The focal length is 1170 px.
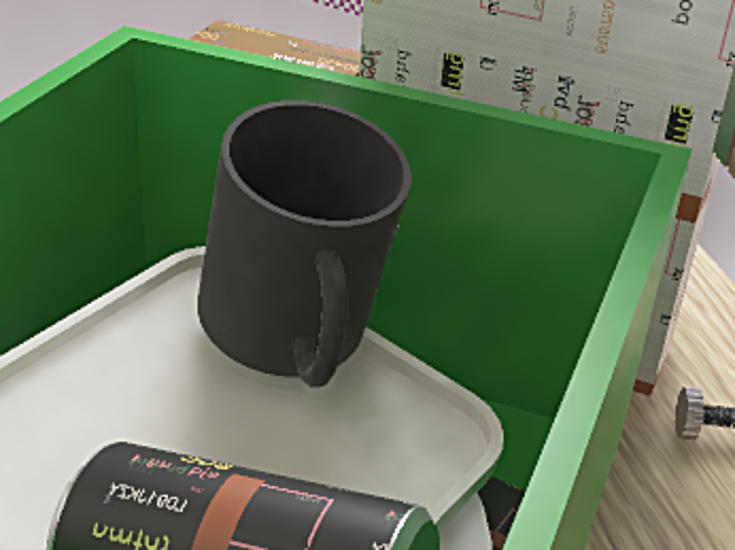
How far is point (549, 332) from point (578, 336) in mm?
16

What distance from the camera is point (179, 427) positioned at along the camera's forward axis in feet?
1.666

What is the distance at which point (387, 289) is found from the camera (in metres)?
0.635

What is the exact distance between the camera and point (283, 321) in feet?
1.658

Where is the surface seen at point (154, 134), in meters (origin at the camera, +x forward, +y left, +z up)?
(0.641, 0.115, 0.075)

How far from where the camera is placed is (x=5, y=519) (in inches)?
18.01

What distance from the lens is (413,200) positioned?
0.602 meters

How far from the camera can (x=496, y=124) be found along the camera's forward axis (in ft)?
1.850

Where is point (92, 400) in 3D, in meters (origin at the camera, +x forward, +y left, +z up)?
(0.513, 0.121, -0.055)

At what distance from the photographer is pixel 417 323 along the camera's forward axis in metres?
0.639

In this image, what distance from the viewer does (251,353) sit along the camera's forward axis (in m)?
0.523

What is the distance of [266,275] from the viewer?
0.489 metres

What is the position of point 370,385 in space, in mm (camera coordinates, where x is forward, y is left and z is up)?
(545, -2, -52)
